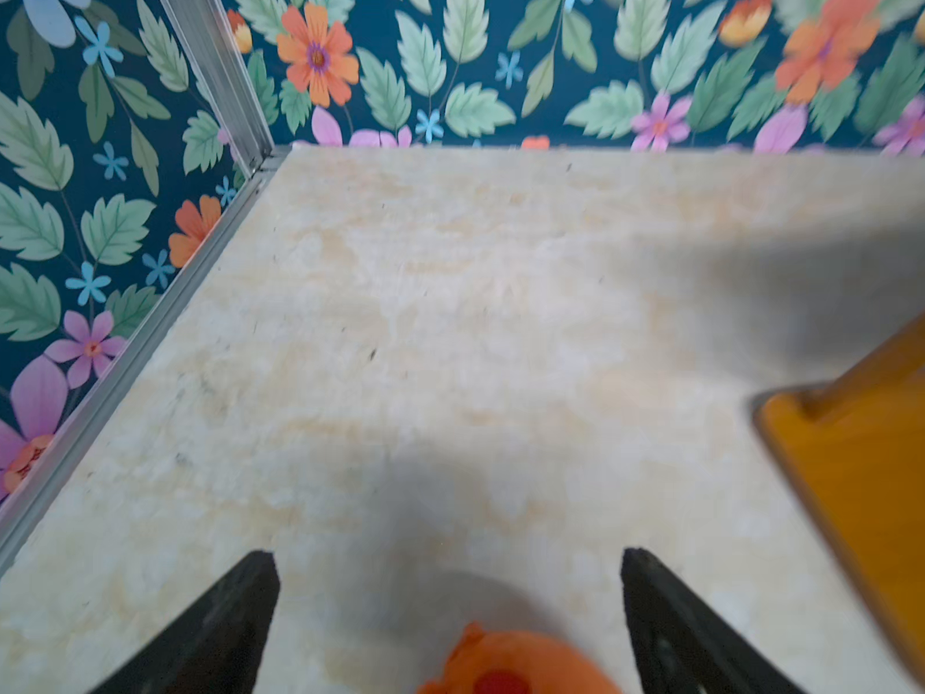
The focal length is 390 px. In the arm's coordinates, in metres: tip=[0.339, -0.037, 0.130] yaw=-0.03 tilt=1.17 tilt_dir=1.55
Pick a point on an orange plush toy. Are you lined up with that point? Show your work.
Orange plush toy: pixel (517, 660)
Spot straight below the gripper: (459, 630)
Error right in the image ≈ 0.022 m
Error up in the image ≈ -0.012 m
Image right, in the arm's axes = (cos(yaw), sin(yaw)) = (cos(-0.03), sin(-0.03)) = (1.000, -0.030)
Image up, in the arm's axes = (-sin(yaw), cos(yaw)) = (0.030, 1.000)
Move = error right × image right + error up × image up = 0.022 × (1.000, -0.030) + (-0.012) × (0.030, 1.000) = (0.022, -0.013) m
New position = tip + move = (0.339, -0.037) + (0.022, -0.013) = (0.361, -0.050) m
Distance to move = √(0.022² + (-0.013)²) = 0.026 m
Lined up (within 0.02 m)? 0.026 ≥ 0.02, so no
